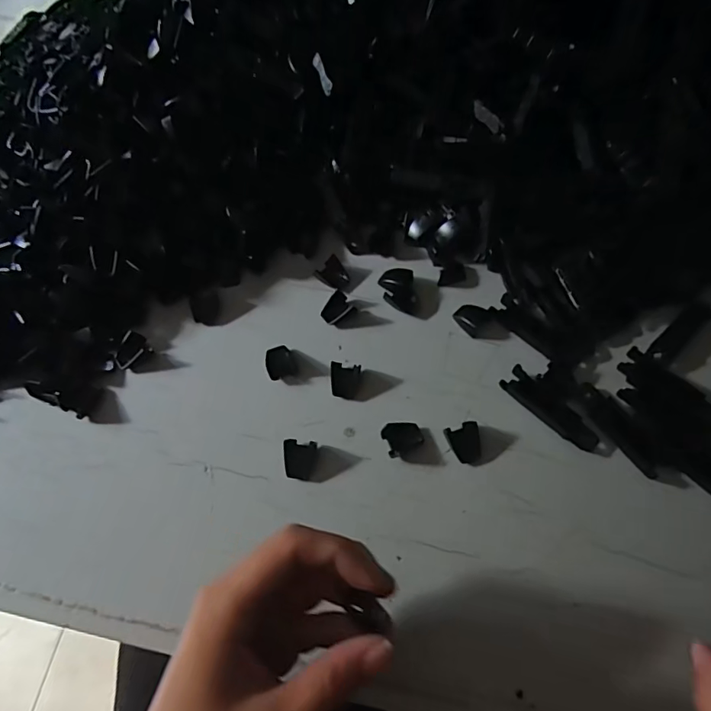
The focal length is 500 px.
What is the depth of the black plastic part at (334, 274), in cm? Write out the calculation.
Edges: (324, 263), (347, 287)
Actual span ≈ 2.4 cm
Apparent span = sqrt((347 - 324)^2 + (287 - 263)^2) = 33 px
Distance from the camera = focal length * actual span / apparent span = 500 * 2.4 / 33 = 36.4 cm
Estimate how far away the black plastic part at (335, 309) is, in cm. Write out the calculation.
Edges: (322, 318), (347, 297)
Actual span ≈ 2.3 cm
Apparent span = sqrt((347 - 322)^2 + (318 - 297)^2) = 33 px
Distance from the camera = focal length * actual span / apparent span = 500 * 2.3 / 33 = 34.8 cm
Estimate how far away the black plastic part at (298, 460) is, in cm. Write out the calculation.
Edges: (295, 439), (295, 479)
Actual span ≈ 2.4 cm
Apparent span = 479 - 439 = 40 px
Distance from the camera = focal length * actual span / apparent span = 500 * 2.4 / 40 = 30.0 cm
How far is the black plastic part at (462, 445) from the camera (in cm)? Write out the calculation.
Edges: (468, 420), (468, 464)
Actual span ≈ 2.6 cm
Apparent span = 464 - 420 = 44 px
Distance from the camera = focal length * actual span / apparent span = 500 * 2.6 / 44 = 29.5 cm
